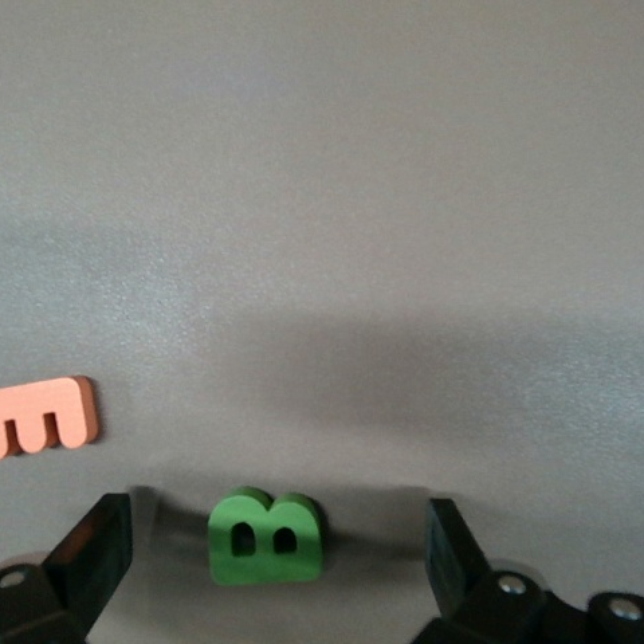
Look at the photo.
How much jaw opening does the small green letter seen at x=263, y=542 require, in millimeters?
31 mm
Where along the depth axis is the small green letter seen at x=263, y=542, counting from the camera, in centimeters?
14.5 cm
